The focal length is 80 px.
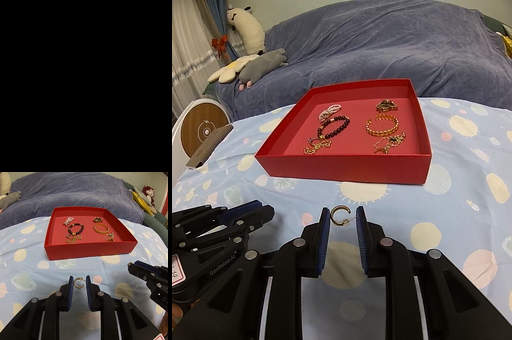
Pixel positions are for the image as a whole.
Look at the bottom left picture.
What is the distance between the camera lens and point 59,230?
0.835 feet

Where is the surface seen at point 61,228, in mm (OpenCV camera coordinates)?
(-78, -98, 263)

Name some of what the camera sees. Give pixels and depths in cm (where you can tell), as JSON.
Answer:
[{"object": "pale blue cloth", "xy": [21, 262], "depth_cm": 16.0}, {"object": "dark bead bracelet", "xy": [69, 230]}, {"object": "gold chain bracelet", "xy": [101, 232]}, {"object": "small gold hoop earring", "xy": [78, 288]}, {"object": "open red box", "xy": [87, 251], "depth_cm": 18.0}]

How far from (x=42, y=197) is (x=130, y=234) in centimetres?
96.4

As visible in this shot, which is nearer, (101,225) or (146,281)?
(146,281)

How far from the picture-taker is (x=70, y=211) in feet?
1.014

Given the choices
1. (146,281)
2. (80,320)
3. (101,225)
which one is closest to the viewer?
(146,281)

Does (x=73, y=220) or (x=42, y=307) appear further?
(x=73, y=220)

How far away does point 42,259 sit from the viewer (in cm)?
17.7

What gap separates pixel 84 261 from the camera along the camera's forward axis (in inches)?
7.47

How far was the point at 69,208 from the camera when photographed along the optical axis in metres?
0.299

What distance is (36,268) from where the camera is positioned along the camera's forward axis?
0.160 metres

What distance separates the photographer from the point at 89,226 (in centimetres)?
28.9

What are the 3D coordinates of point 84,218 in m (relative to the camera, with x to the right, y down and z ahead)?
(0.002, -0.169, 0.328)

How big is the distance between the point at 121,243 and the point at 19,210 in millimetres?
902

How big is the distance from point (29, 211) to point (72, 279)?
2.675ft

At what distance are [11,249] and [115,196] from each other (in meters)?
1.295

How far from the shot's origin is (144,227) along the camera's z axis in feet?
1.393
